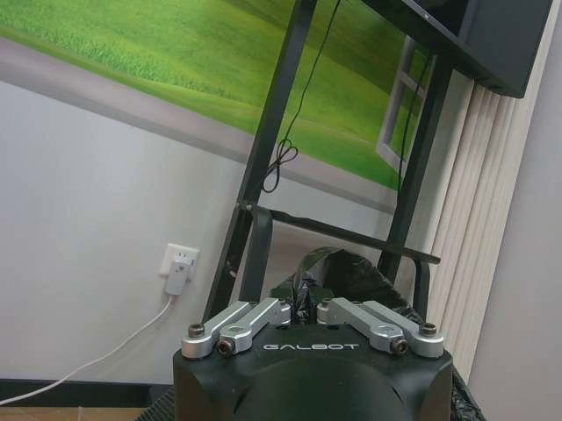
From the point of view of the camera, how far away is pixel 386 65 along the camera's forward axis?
1134mm

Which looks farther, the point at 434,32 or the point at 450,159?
the point at 450,159

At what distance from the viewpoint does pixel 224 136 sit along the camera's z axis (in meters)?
0.927

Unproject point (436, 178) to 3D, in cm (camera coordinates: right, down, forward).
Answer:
(50.5, -12.1, 112.9)

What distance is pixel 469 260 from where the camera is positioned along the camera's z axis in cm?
118.3

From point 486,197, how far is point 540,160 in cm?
26.1

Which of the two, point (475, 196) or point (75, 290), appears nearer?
point (75, 290)

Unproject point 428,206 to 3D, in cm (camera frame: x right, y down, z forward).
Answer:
(47.9, -2.9, 112.9)

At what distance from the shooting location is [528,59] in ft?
3.507

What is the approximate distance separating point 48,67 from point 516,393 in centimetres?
161.7

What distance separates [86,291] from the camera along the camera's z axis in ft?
2.700

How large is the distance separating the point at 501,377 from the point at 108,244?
1.318m

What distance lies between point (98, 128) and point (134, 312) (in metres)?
0.459

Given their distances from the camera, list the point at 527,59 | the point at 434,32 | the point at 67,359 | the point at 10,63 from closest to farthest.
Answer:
the point at 10,63 → the point at 67,359 → the point at 434,32 → the point at 527,59

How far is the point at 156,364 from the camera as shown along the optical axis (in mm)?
910

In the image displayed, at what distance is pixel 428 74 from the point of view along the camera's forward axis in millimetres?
1201

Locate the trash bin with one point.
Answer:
(352, 274)

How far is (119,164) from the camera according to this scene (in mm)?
825
